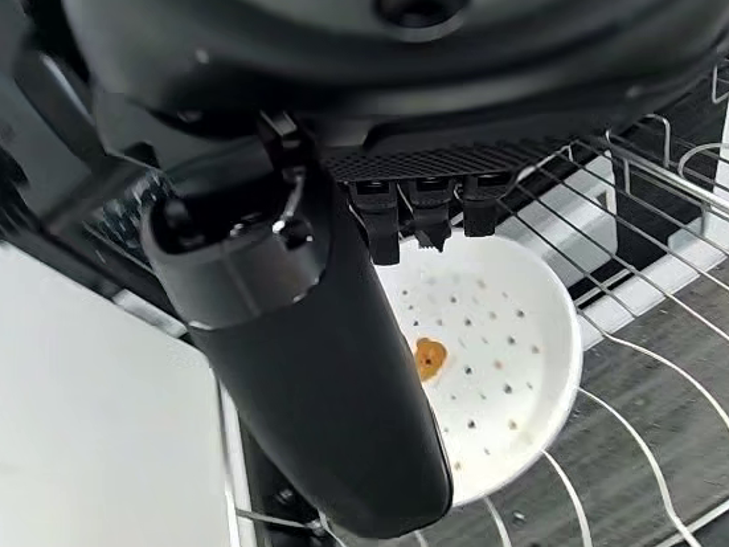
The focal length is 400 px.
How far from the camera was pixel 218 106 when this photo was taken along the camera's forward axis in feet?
0.163

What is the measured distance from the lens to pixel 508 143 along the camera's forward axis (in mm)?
64

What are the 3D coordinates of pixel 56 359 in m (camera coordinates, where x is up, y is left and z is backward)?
(-0.063, 0.224, -0.299)

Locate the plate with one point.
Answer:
(512, 380)

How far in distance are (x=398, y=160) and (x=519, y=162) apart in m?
0.023

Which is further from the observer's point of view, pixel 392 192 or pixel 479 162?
pixel 392 192

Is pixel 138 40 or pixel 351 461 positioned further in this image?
pixel 351 461

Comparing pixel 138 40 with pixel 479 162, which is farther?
pixel 479 162

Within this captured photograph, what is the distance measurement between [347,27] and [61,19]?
22.0 cm

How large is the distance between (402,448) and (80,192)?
0.247 meters

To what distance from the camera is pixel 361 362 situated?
6.4cm

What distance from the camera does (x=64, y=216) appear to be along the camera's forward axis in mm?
241

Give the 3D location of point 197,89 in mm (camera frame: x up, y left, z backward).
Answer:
(21, 19, -48)

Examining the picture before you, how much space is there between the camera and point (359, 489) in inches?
2.98

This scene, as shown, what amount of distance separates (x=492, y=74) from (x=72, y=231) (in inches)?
10.94

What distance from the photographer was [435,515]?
8.8cm

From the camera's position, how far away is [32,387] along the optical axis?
0.305 metres

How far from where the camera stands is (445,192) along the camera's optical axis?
0.450 feet
